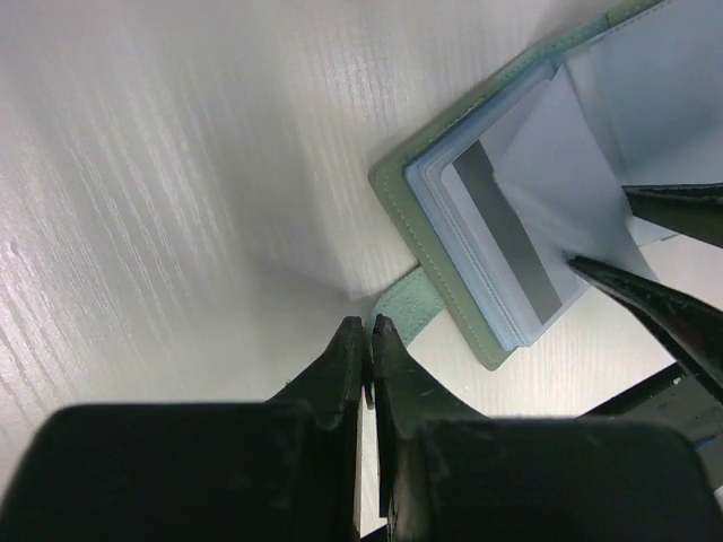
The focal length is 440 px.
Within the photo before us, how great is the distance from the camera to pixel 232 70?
0.400 feet

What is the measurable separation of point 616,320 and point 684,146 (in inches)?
3.51

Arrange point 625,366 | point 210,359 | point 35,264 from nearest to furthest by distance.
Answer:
1. point 35,264
2. point 210,359
3. point 625,366

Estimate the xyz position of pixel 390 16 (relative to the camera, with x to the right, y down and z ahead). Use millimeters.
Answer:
(7, -79, 135)

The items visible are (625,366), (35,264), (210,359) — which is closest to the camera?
(35,264)

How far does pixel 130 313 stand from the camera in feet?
0.422

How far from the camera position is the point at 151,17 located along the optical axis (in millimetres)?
111

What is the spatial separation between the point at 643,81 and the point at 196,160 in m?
0.160

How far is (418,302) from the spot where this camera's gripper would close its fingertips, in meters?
0.027

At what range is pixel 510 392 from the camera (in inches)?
8.03

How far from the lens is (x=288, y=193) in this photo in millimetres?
138

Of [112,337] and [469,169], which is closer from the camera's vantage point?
[112,337]

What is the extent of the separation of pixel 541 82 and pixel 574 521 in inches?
6.10

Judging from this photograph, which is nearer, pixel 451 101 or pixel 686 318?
pixel 686 318

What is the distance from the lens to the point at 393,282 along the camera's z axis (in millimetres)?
162

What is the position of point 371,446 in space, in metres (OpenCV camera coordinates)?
(0.001, 0.045, 0.113)

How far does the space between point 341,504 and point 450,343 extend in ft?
0.406

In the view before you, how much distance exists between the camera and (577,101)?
0.157 m

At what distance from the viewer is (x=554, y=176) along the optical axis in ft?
0.514

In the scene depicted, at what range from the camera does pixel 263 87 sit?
126 millimetres

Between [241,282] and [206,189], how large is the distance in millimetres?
31

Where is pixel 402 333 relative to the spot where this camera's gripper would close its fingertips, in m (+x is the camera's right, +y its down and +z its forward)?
(0.013, 0.004, 0.019)

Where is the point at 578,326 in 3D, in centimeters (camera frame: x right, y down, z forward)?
(10.1, 2.6, 21.0)

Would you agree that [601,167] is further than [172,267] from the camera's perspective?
Yes

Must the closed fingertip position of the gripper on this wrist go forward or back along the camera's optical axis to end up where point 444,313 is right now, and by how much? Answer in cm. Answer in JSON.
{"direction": "forward", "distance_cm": 2.6}

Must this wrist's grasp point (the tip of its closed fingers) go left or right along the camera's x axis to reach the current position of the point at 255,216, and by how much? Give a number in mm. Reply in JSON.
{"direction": "left", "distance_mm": 35}

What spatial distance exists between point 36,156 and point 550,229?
0.163 metres
